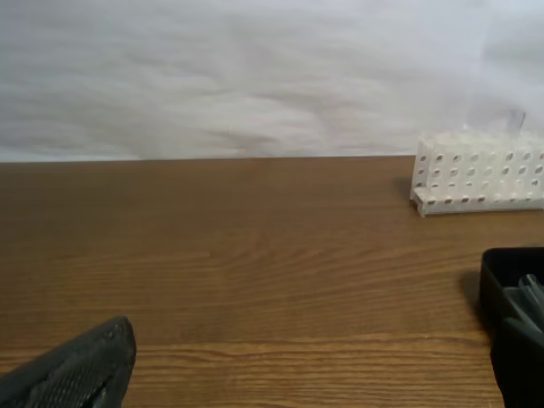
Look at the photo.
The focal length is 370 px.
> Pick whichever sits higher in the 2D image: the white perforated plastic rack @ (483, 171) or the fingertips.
the white perforated plastic rack @ (483, 171)
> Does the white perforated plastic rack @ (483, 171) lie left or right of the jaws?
right
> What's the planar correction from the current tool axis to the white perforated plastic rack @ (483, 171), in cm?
18.7 to the right, then 8.9 down
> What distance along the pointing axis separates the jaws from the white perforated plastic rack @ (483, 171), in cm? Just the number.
35.9
